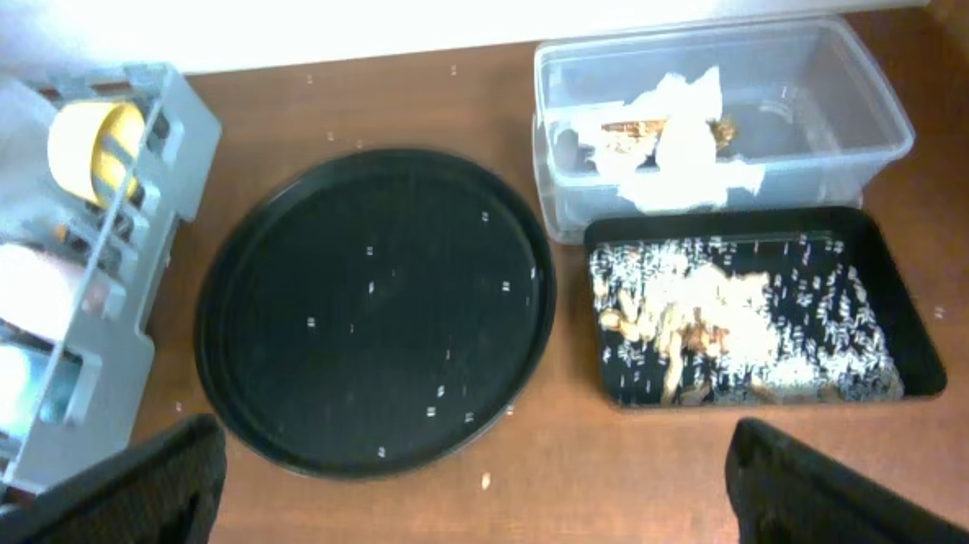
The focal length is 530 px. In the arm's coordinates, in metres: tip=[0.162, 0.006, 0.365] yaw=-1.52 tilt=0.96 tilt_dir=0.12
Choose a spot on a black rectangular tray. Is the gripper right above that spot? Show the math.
Black rectangular tray: at (631, 379)
Going straight down, the gripper lands at: (520, 532)
Gap right in the image ≈ 0.103 m
Gap up in the image ≈ 0.121 m
Image right, in the arm's axes = (cos(yaw), sin(yaw)) = (cos(-1.52), sin(-1.52)) = (0.051, -0.999)
Image up, in the arm's axes = (-sin(yaw), cos(yaw)) = (0.999, 0.051)
Move = gap right * image right + gap up * image up = 0.103 * (0.051, -0.999) + 0.121 * (0.999, 0.051) = (0.126, -0.097) m
Target = tip + move = (0.162, 0.006) + (0.126, -0.097) = (0.288, -0.091) m
Length of the move = sqrt(0.126^2 + (-0.097)^2) = 0.159 m
Lined up (within 0.02 m)? 0.159 >= 0.02, so no
